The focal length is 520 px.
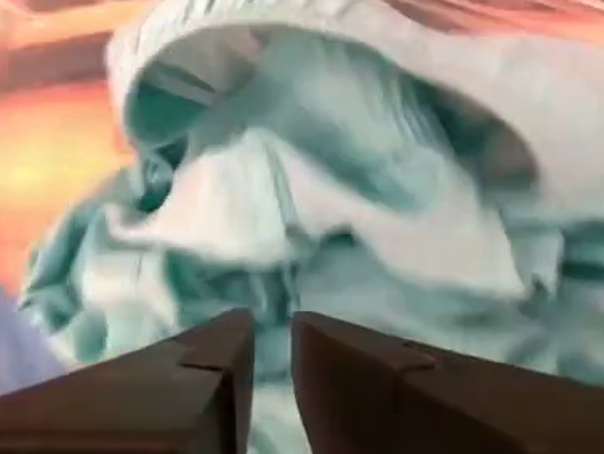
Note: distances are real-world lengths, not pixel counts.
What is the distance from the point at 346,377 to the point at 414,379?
0.018 metres

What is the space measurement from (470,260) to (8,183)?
279 millimetres

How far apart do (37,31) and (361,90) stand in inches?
9.11

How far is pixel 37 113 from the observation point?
12.24 inches

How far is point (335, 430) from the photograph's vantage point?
8.0 centimetres

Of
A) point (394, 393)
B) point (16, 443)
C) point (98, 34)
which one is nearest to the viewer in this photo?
point (16, 443)

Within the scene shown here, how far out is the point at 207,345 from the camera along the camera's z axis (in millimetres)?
73

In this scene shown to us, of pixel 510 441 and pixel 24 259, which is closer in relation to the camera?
pixel 510 441

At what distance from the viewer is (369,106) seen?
0.185 meters

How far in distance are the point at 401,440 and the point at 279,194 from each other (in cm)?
12.4

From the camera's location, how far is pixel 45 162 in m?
0.310

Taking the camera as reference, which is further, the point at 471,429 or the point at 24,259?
the point at 24,259

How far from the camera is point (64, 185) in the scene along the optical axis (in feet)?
1.010

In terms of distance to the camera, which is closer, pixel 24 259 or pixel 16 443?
pixel 16 443

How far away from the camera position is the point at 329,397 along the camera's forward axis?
0.083 m

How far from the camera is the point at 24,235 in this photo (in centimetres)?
31.0

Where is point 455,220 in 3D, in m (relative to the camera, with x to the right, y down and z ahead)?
(0.050, -0.002, 0.182)

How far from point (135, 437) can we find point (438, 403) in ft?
0.104

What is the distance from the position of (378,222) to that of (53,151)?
227 millimetres

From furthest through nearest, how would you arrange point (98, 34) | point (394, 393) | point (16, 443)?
point (98, 34), point (394, 393), point (16, 443)

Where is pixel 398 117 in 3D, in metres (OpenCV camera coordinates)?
(0.032, -0.037, 0.184)

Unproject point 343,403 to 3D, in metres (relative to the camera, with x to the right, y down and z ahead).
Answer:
(0.006, 0.026, 0.077)

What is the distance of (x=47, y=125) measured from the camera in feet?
1.018
